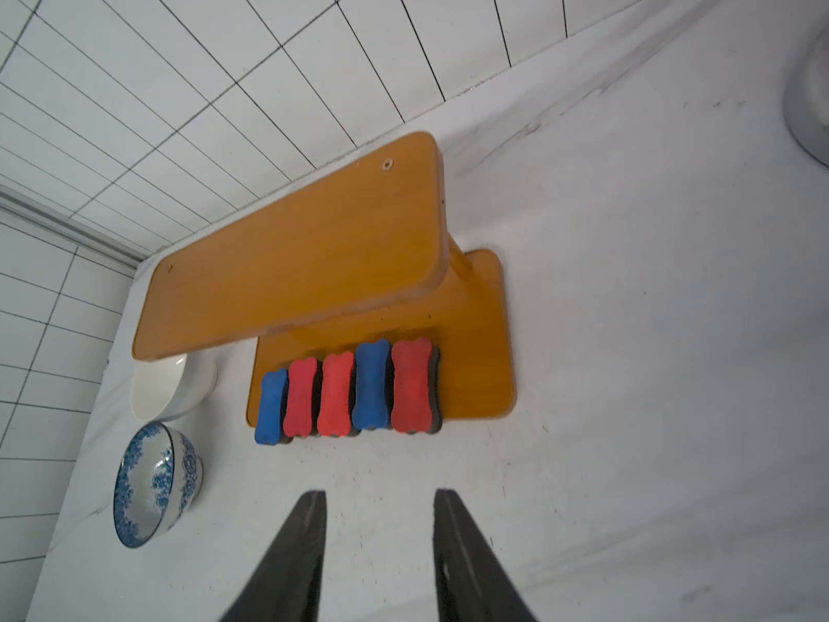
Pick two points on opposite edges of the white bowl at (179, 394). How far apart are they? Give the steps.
Actual size ≈ 10.8 cm
Opposite edges: (131, 394), (215, 380)
Apparent size = √((215 − 131)² + (394 − 380)²) = 85 px
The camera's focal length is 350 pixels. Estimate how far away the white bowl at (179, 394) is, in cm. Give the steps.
Depth = focal length × actual size / apparent size = 350 × 10.8 / 85 = 44.5 cm
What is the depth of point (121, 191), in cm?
61.6
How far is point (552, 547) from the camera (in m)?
0.223
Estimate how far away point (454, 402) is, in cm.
28.0
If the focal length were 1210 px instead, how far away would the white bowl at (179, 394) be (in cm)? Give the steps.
Depth = focal length × actual size / apparent size = 1210 × 10.8 / 85 = 153.7 cm
